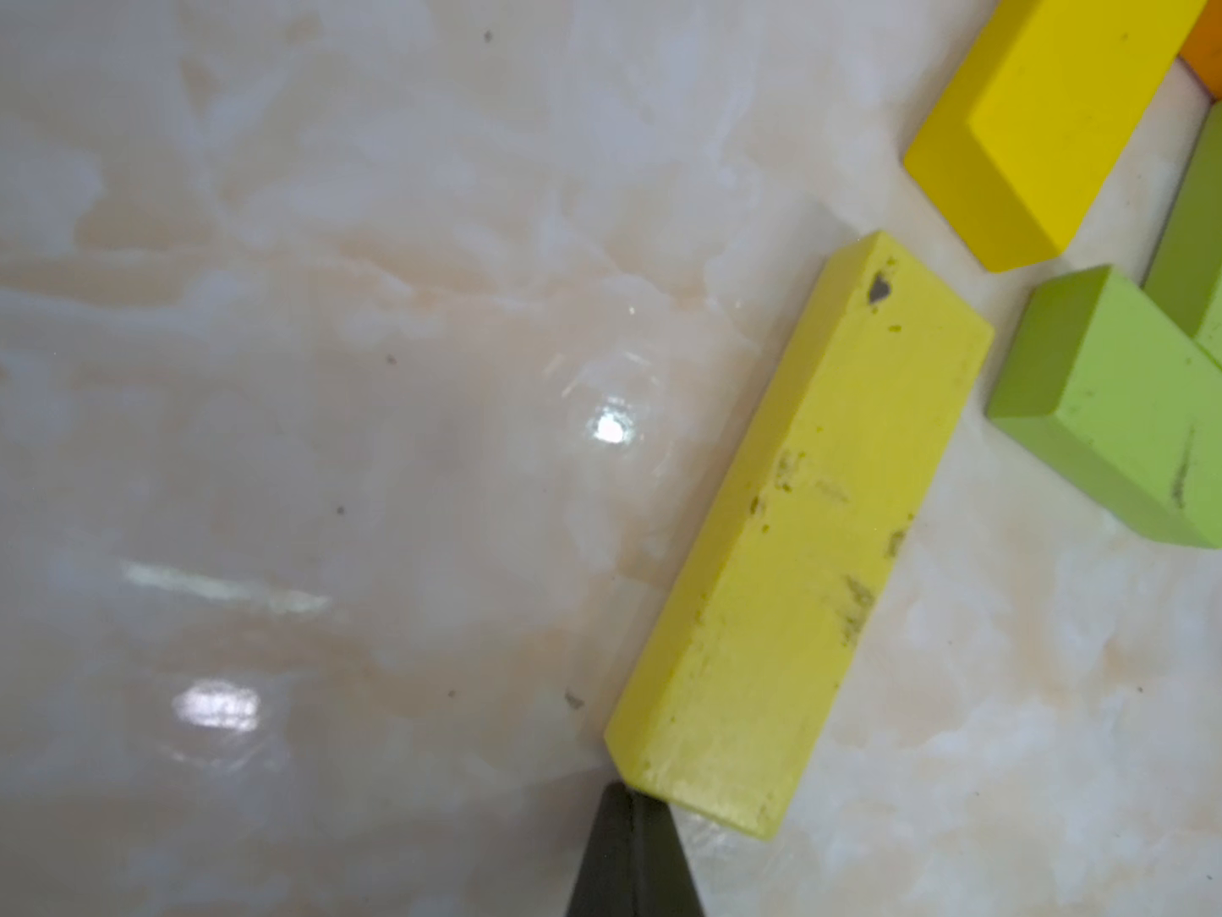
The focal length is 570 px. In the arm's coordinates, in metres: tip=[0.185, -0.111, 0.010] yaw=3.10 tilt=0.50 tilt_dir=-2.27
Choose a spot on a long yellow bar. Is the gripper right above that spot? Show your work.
Long yellow bar: at (797, 546)
Spot straight below the gripper: (630, 806)
Offset right in the image ~ 0.022 m
Offset up in the image ~ 0.044 m
Image right, in the arm's axes = (cos(yaw), sin(yaw)) = (cos(3.10), sin(3.10)) = (-0.999, 0.042)
Image up, in the arm's axes = (-sin(yaw), cos(yaw)) = (-0.042, -0.999)
Move = offset right * image right + offset up * image up = 0.022 * (-0.999, 0.042) + 0.044 * (-0.042, -0.999) = (-0.024, -0.043) m
New position = tip + move = (0.185, -0.111) + (-0.024, -0.043) = (0.161, -0.154) m
Length of the move = sqrt((-0.024)**2 + (-0.043)**2) = 0.049 m
Lined up (within 0.02 m)? 0.049 >= 0.02, so no
